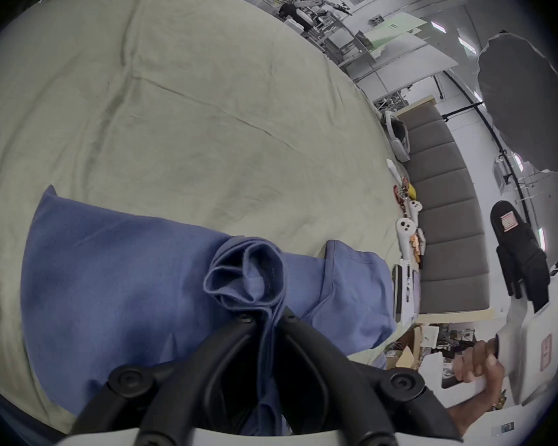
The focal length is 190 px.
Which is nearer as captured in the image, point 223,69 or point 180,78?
point 180,78

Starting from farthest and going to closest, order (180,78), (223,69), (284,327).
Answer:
(223,69) → (180,78) → (284,327)

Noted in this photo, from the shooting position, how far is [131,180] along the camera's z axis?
0.358ft

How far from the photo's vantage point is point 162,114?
132 millimetres

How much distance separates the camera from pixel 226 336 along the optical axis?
7.1cm

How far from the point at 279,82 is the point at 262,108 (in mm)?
108

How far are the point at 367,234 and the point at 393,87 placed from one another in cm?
282.0

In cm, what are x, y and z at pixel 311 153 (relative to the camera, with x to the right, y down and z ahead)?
(4.9, -10.5, 26.7)

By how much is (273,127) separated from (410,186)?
77.8cm

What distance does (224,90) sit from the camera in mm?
185

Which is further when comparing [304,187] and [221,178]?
[304,187]

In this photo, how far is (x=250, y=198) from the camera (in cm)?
17.8

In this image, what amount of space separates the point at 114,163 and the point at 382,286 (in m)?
0.345

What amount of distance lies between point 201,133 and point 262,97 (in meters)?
0.127

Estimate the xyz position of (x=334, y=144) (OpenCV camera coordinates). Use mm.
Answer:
(107, -150, 330)

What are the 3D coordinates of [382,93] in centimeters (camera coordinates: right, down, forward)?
(149.5, -183.5, 198.9)

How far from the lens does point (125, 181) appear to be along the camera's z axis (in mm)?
106

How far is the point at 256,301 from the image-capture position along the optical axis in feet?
0.310

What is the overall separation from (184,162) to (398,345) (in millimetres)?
2147

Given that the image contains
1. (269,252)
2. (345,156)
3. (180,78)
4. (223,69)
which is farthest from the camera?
(345,156)

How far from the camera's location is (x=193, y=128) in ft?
0.496

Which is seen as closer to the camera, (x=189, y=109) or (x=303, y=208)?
(x=189, y=109)

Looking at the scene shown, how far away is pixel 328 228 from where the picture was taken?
0.254m
